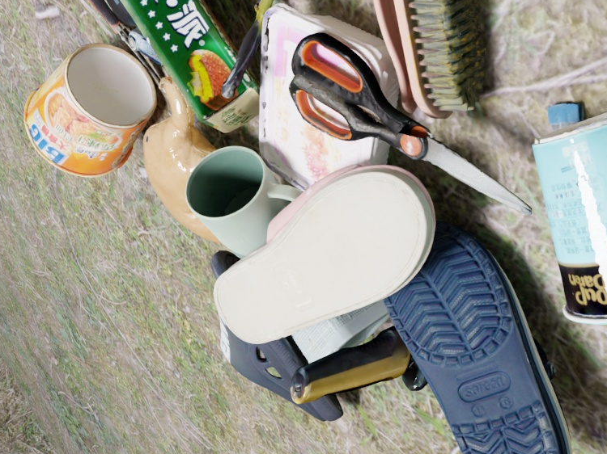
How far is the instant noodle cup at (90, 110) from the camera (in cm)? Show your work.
Edges: (140, 62), (44, 159)
True size across the view ≈ 17.4 cm
Apparent size = √((140 − 44)² + (159 − 62)²) = 136 px
Focal length ≈ 740 px
Distance from the camera = focal length × true size ÷ apparent size = 740 × 17.4 ÷ 136 = 94.7 cm
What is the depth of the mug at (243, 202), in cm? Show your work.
Edges: (189, 175), (265, 242)
True size across the view ≈ 10.0 cm
Apparent size = √((265 − 189)² + (242 − 175)²) = 101 px
Distance from the camera = focal length × true size ÷ apparent size = 740 × 10.0 ÷ 101 = 73.3 cm
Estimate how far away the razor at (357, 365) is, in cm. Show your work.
Edges: (292, 398), (407, 348)
True size across the view ≈ 12.0 cm
Apparent size = √((407 − 292)² + (398 − 348)²) = 125 px
Distance from the camera = focal length × true size ÷ apparent size = 740 × 12.0 ÷ 125 = 71.0 cm
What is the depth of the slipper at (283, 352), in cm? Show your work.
Edges: (211, 256), (328, 421)
True size across the view ≈ 23.0 cm
Apparent size = √((328 − 211)² + (421 − 256)²) = 202 px
Distance from the camera = focal length × true size ÷ apparent size = 740 × 23.0 ÷ 202 = 84.3 cm
